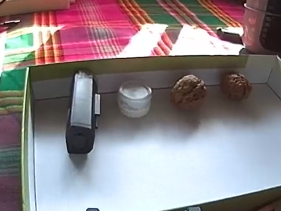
Not the length, the width: how wide is the small white jar at x=134, y=97?
A) 26.8 centimeters
B) 12.4 centimeters
C) 2.6 centimeters
D) 5.7 centimeters
C) 2.6 centimeters
